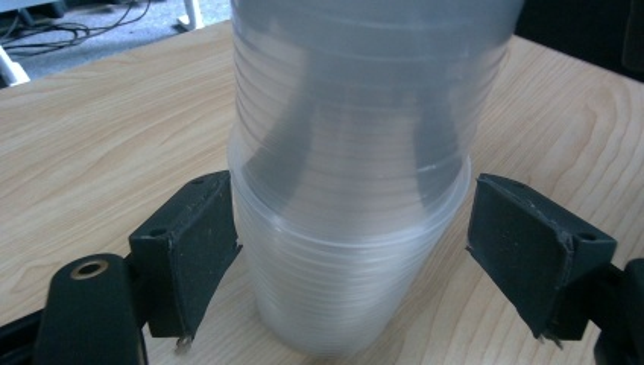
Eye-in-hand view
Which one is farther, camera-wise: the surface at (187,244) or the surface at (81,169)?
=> surface at (81,169)
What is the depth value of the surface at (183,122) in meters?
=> 0.253
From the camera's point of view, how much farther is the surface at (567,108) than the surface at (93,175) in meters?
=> 0.084
